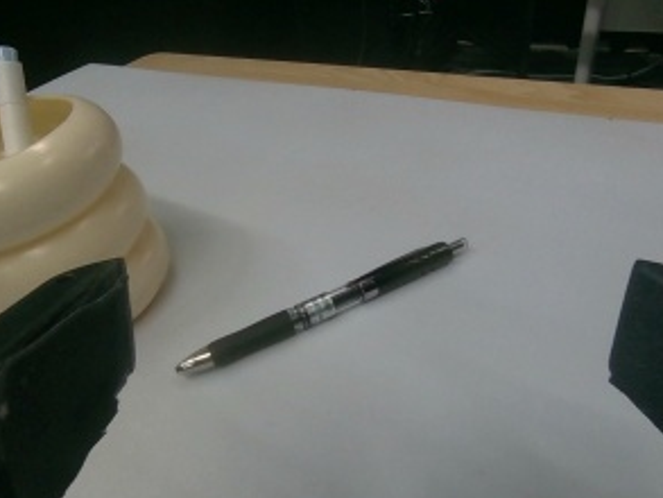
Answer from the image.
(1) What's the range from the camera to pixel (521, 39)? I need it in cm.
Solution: 166.1 cm.
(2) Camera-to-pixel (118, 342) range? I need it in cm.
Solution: 7.6 cm.
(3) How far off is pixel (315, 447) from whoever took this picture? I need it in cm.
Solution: 18.3 cm.
